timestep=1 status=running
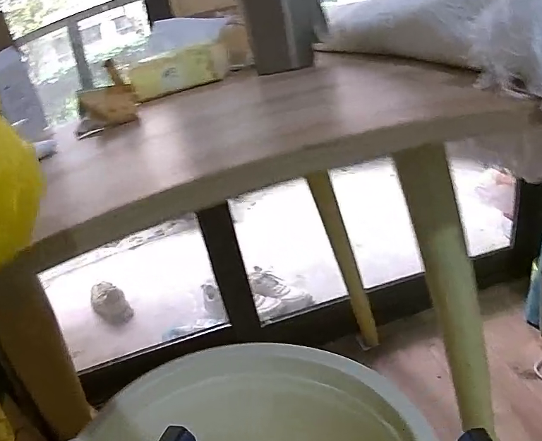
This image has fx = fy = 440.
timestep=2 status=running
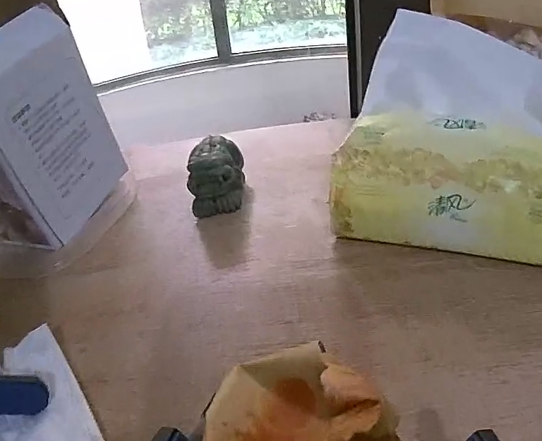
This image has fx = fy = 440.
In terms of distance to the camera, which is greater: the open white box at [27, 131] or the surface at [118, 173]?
The surface at [118, 173].
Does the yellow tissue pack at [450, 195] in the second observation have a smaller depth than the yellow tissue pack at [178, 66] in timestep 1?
Yes.
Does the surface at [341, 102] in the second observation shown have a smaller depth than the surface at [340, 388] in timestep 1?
No.
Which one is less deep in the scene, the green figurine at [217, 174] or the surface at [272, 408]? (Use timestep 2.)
The surface at [272, 408].
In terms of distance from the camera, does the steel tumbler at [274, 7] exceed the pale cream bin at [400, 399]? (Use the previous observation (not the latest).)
Yes.
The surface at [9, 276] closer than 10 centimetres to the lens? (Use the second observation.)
No.
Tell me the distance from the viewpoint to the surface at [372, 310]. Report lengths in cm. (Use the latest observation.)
18.2 centimetres.
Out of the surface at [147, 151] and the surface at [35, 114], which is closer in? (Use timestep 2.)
The surface at [35, 114].
